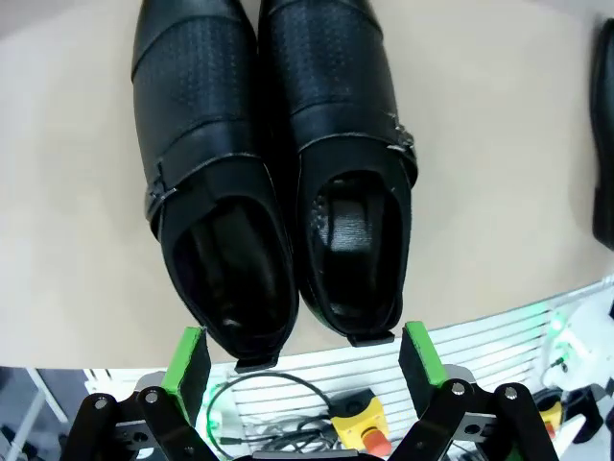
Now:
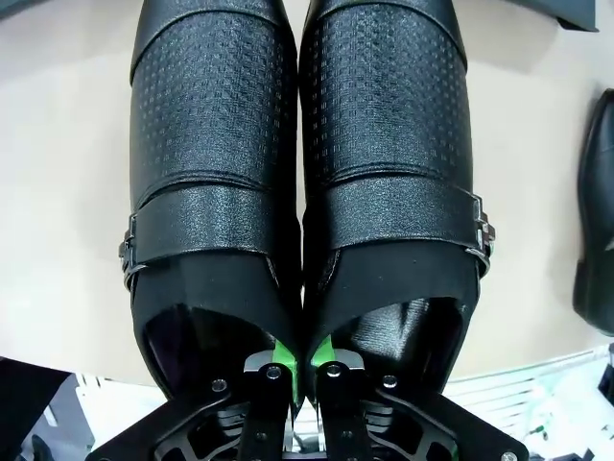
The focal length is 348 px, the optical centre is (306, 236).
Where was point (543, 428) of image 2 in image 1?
[562, 360]
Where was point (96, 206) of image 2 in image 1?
[85, 177]
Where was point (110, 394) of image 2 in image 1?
[124, 384]
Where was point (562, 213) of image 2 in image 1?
[578, 141]
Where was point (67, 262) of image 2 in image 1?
[60, 249]
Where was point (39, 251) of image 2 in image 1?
[27, 242]
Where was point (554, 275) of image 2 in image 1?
[575, 203]
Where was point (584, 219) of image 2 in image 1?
[599, 146]
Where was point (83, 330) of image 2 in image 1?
[89, 323]
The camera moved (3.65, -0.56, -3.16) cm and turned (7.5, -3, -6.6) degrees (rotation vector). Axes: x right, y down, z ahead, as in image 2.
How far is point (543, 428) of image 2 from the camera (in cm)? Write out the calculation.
In image 1: (562, 360)
Lens distortion: too large to triangulate
Estimated depth ≈ 50.1 cm
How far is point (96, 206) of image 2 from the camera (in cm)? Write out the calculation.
In image 1: (85, 177)
Lens distortion: too large to triangulate
Estimated depth ≈ 28.0 cm
